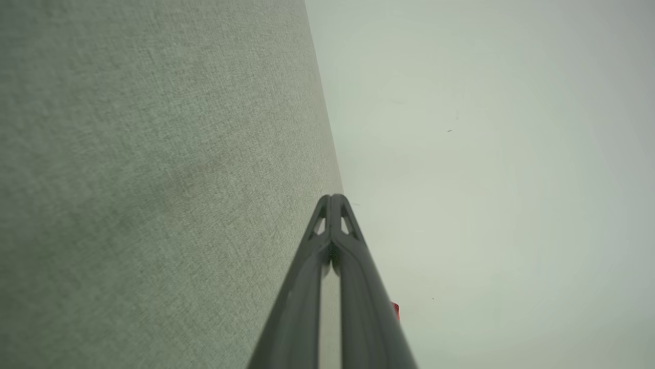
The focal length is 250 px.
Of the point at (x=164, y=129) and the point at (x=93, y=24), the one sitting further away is the point at (x=164, y=129).
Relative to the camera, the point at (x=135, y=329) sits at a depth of 4.1in.
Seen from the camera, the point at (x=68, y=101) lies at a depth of 3.3in.
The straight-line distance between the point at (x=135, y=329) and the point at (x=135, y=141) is 3.2in.
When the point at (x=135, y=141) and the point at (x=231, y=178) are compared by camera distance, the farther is the point at (x=231, y=178).
